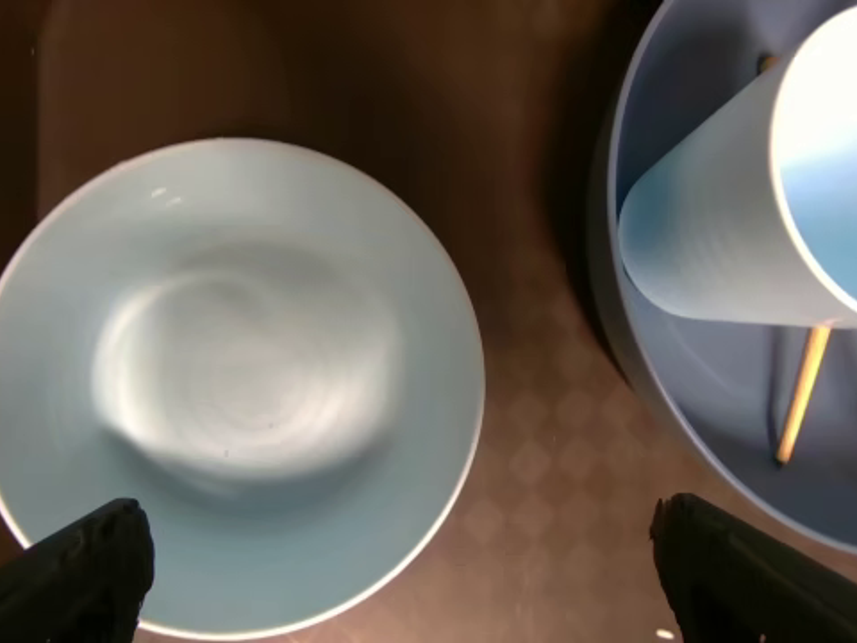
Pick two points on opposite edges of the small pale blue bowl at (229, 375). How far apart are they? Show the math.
Actual size: about 12.2 cm
Opposite edges: (24, 243), (437, 527)
Size in pixels = sqrt((437 - 24)^2 + (527 - 243)^2) = 501 px
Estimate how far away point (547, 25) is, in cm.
21.2
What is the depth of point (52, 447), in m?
0.151
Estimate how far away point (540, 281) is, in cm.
20.4
